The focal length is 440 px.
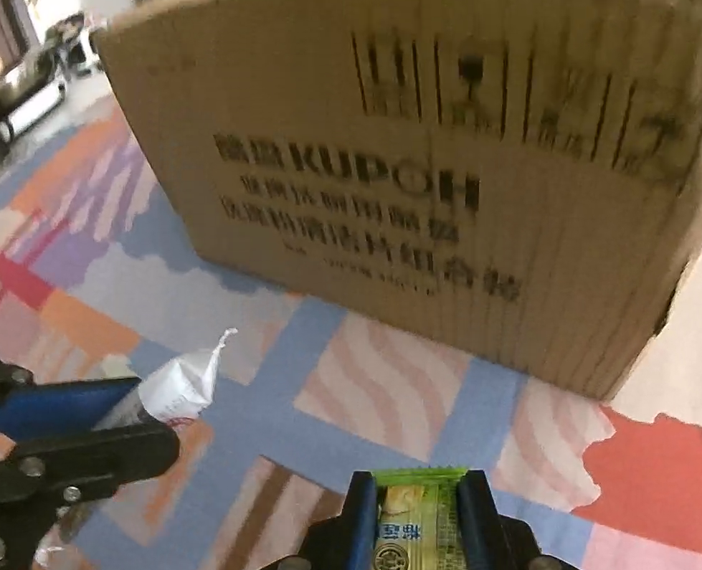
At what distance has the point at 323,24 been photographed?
96 mm

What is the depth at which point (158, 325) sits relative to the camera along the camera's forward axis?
22.7cm

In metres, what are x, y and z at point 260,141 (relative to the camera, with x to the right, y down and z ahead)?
(-0.031, -0.049, 0.143)

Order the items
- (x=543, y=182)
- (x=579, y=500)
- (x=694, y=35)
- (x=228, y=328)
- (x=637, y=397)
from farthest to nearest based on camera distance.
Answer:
(x=228, y=328) → (x=637, y=397) → (x=579, y=500) → (x=543, y=182) → (x=694, y=35)

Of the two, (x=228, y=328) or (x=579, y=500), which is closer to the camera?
(x=579, y=500)

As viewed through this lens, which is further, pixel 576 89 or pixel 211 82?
pixel 211 82

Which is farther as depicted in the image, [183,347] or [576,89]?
[183,347]

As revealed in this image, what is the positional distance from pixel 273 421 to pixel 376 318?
0.209 ft

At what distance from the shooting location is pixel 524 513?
130 mm

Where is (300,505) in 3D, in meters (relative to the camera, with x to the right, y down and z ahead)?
(-0.021, 0.080, 0.148)

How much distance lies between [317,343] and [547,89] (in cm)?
14.6

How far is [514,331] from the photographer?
14.7 centimetres

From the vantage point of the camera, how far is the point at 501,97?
87 millimetres

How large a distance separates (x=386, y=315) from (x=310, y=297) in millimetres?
45

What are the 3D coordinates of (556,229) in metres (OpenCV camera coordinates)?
(0.052, -0.016, 0.105)

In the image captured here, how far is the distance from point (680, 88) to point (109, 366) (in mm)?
252

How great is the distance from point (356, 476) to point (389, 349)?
84 millimetres

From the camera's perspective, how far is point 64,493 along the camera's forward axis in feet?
0.28

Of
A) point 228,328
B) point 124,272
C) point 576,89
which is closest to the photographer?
point 576,89

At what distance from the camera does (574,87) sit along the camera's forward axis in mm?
76

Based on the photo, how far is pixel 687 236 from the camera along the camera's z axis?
81mm

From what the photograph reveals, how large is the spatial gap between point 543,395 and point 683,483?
0.227ft

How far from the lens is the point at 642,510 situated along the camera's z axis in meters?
0.12
